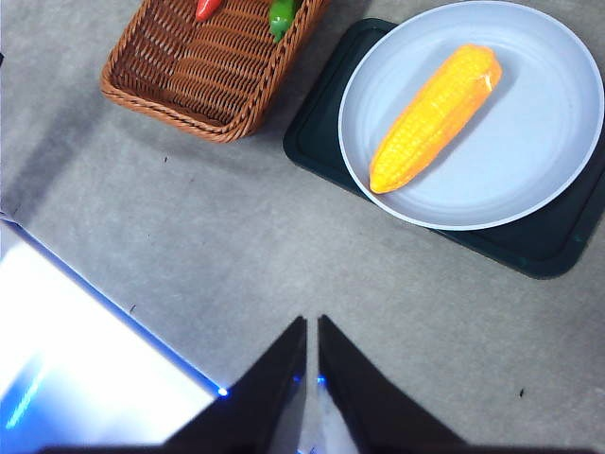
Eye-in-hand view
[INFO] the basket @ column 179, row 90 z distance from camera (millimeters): 470
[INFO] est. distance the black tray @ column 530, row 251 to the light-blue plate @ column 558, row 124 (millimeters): 103
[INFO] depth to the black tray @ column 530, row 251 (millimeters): 321
